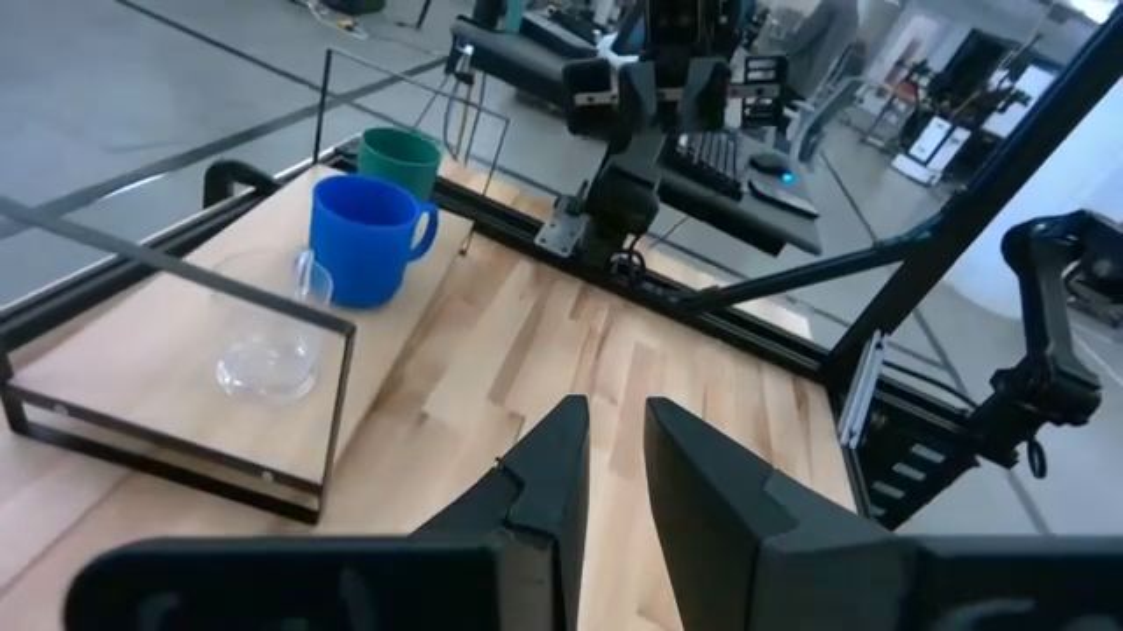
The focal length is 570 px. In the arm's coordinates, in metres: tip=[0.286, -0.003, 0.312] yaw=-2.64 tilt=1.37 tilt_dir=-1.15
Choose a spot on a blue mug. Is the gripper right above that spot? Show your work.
Blue mug: pixel (357, 235)
Where the gripper would land: below the image
Error right in the image ≈ -0.123 m
Error up in the image ≈ 0.326 m
Image right, in the arm's axes = (cos(yaw), sin(yaw)) = (cos(-2.64), sin(-2.64)) = (-0.877, -0.481)
Image up, in the arm's axes = (-sin(yaw), cos(yaw)) = (0.481, -0.877)
Move = error right × image right + error up × image up = -0.123 × (-0.877, -0.481) + 0.326 × (0.481, -0.877) = (0.265, -0.227) m
Target = tip + move = (0.286, -0.003) + (0.265, -0.227) = (0.551, -0.230) m
Distance to move = √(0.265² + (-0.227)²) = 0.349 m
Lined up (within 0.02 m)? 0.349 ≥ 0.02, so no
